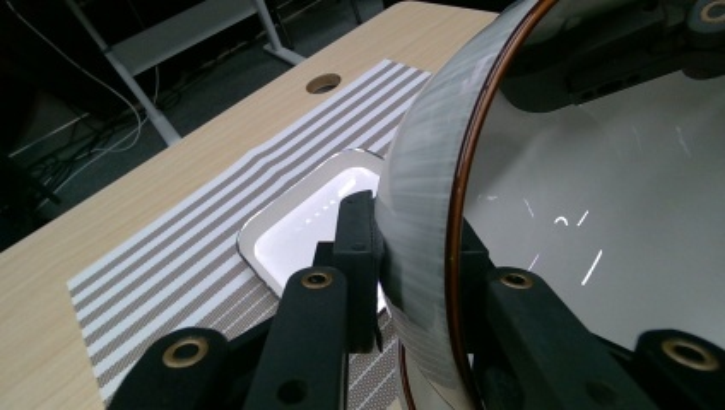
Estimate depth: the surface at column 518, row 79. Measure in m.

Roughly 0.094 m from the viewpoint.

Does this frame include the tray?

yes

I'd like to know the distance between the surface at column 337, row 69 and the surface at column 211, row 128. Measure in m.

Somewhere around 0.192 m.

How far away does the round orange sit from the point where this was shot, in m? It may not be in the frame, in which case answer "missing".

missing

